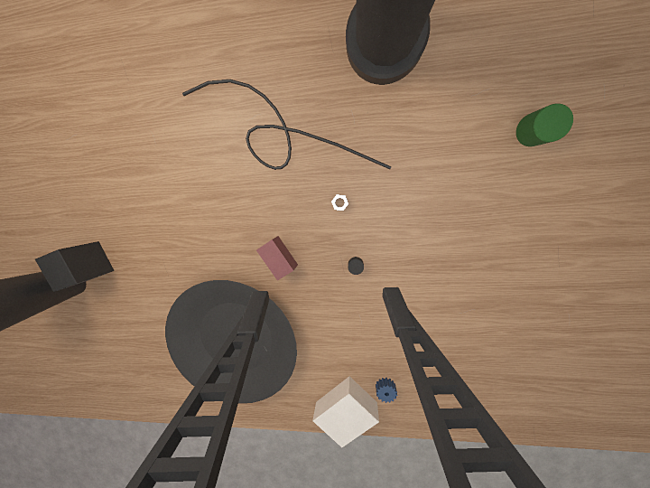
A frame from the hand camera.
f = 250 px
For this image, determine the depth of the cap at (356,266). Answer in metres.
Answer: 0.33 m
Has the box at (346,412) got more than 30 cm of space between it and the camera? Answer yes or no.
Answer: yes
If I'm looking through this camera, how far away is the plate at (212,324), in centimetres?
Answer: 39 cm
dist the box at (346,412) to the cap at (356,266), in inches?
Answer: 8 in
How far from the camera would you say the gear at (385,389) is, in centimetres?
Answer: 36 cm
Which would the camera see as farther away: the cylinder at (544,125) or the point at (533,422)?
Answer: the point at (533,422)
